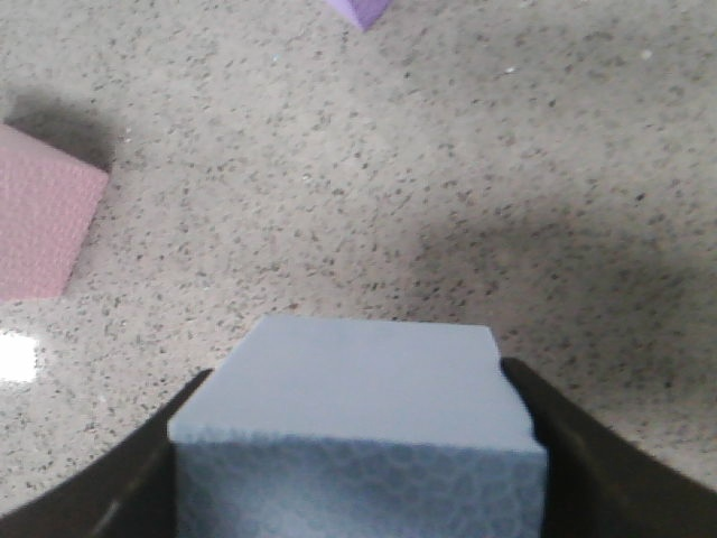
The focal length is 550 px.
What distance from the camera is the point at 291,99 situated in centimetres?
22.7

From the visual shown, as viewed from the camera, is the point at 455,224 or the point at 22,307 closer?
the point at 455,224

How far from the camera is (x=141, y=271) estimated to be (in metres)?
0.239

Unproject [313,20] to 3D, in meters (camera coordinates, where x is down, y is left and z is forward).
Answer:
(-0.096, 0.017, 0.226)

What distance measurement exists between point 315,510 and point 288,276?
0.460ft

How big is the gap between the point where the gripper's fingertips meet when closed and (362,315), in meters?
0.102

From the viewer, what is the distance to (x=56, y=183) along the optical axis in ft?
0.703

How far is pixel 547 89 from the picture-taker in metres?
0.207

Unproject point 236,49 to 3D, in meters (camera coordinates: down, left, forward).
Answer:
(-0.086, 0.050, 0.232)

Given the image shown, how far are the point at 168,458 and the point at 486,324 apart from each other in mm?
147

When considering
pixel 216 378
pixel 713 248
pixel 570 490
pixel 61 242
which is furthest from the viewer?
pixel 61 242

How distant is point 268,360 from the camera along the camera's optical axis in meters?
0.117

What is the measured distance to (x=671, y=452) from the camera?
19.5cm

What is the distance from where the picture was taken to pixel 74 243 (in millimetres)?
238

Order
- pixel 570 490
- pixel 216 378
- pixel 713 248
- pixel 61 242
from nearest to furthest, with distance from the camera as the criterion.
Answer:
pixel 570 490, pixel 216 378, pixel 713 248, pixel 61 242

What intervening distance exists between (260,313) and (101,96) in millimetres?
119

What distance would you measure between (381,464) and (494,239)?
13.7 centimetres

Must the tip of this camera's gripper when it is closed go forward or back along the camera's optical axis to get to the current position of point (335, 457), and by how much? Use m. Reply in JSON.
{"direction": "back", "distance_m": 0.028}

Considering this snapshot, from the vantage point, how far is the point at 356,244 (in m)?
0.220

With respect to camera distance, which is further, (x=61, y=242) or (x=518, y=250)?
(x=61, y=242)

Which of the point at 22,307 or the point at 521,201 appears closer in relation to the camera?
the point at 521,201

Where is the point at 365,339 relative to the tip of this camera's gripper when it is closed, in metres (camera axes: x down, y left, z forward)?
(-0.012, 0.000, 0.015)

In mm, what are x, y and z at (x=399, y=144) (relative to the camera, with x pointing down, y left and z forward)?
(-44, -17, 218)

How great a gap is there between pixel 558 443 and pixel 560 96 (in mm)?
156

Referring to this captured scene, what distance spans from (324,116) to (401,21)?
0.155 ft

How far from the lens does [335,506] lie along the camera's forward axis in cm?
9.1

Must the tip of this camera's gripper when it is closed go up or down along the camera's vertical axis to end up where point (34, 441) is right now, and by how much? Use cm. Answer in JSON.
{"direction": "down", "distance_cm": 5.0}
